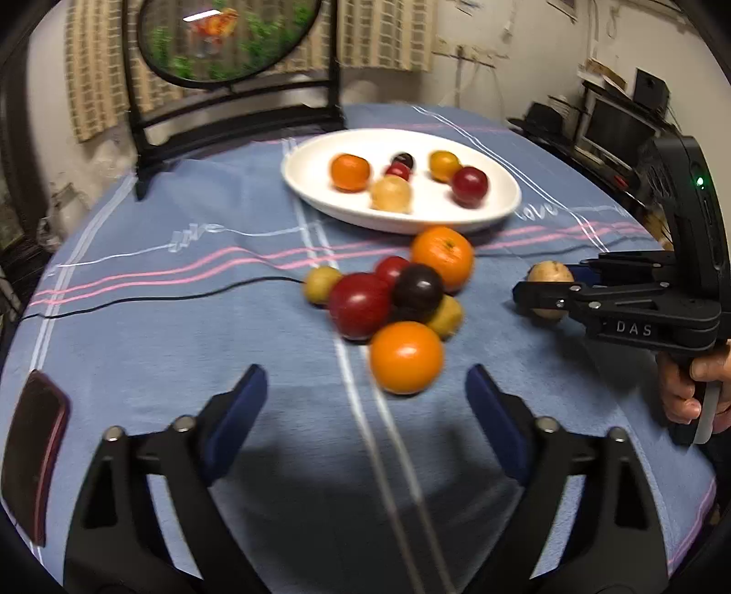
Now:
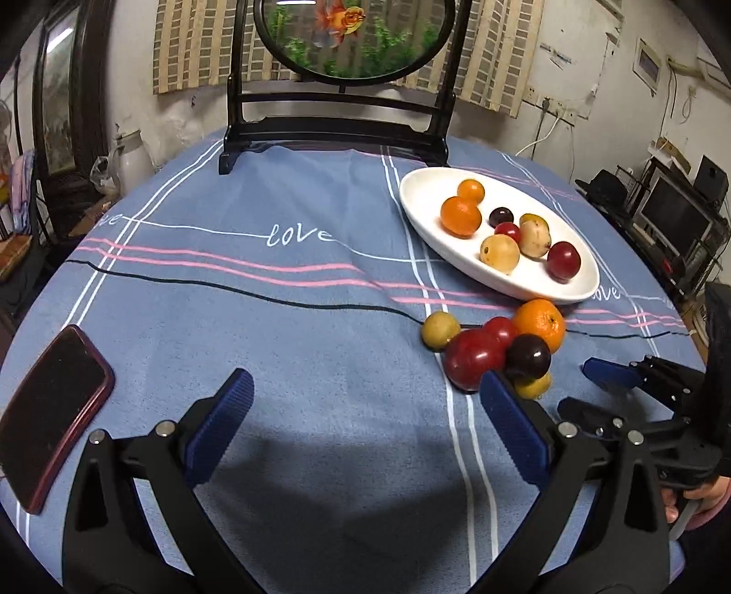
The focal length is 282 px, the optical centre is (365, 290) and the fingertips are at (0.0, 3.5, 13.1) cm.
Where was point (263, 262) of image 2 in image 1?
[167, 268]
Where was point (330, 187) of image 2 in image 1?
[227, 183]
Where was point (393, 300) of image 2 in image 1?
[278, 268]
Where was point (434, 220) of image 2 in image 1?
[326, 183]
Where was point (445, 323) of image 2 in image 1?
[322, 276]
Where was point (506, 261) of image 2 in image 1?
[396, 200]
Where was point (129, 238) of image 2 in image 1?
[68, 282]
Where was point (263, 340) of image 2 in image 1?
[169, 336]
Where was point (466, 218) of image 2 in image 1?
[353, 171]
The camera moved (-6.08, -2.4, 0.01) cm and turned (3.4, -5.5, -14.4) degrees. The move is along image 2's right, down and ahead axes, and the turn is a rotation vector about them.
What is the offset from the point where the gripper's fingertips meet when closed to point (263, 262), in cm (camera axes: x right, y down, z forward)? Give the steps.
In image 1: (167, 268)
Lens distortion: too large to triangulate
Estimated depth ≈ 21.9 cm
Right of the camera ≈ -8.3 cm
Down from the camera ≈ -2.3 cm
Offset = (right, down, depth) − fingertips = (-8.3, -2.3, 21.9) − (0.0, 3.5, 13.1) = (-8.3, -5.8, 8.8) cm
If I closed now, would that point be between the fingertips? no
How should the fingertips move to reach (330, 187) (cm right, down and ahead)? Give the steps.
In image 1: (227, 183)
Lens distortion: too large to triangulate
Estimated depth ≈ 32.0 cm
Right of the camera ≈ -4.2 cm
Down from the camera ≈ -12.3 cm
Offset = (right, down, depth) − fingertips = (-4.2, -12.3, 32.0) − (0.0, 3.5, 13.1) = (-4.2, -15.8, 18.9) cm
If I closed now, would that point be between the fingertips? no
